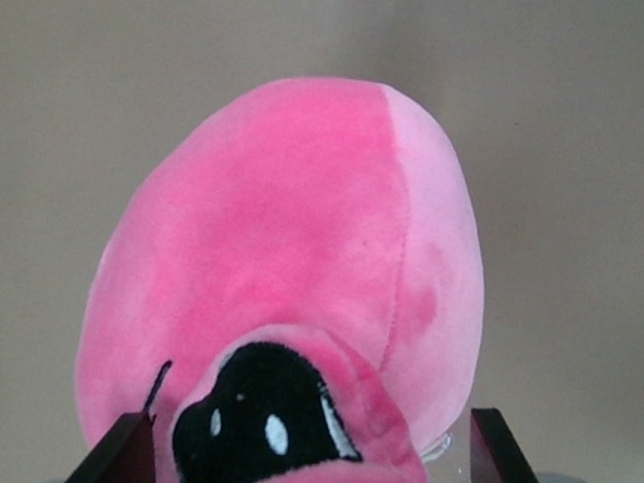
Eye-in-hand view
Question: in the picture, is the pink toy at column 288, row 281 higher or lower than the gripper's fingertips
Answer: higher

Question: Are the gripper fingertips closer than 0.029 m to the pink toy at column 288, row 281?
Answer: nope

